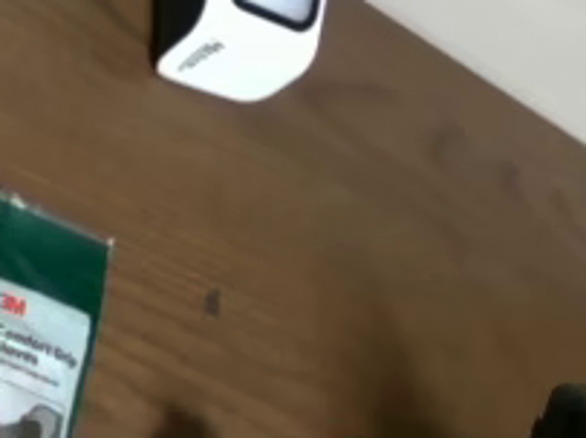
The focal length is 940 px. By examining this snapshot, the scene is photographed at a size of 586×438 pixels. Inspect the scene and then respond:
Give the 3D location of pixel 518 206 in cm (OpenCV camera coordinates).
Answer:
(17.5, -1.3, 81.2)

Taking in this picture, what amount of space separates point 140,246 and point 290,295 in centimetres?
11.5

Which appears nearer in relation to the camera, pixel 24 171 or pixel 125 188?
pixel 24 171

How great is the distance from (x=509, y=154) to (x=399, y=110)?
0.458ft

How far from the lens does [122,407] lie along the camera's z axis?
484mm

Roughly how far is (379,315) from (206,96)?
188mm

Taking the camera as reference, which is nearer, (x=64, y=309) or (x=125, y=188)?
(x=64, y=309)

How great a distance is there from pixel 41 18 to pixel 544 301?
481 mm

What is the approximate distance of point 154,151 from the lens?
0.539m

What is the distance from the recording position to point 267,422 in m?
0.556

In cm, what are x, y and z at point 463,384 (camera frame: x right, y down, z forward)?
(11.1, 11.2, 70.0)

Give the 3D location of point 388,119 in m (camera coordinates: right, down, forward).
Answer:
(0.066, -0.074, 0.713)

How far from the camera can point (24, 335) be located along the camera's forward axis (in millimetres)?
440

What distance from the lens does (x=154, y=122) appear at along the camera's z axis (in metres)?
0.544

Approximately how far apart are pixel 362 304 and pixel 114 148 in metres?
0.209

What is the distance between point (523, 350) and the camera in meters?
0.765

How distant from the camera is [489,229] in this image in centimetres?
77.1

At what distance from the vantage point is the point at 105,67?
1.722ft

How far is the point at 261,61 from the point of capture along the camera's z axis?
55.2 cm

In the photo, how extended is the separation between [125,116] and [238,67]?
0.075m
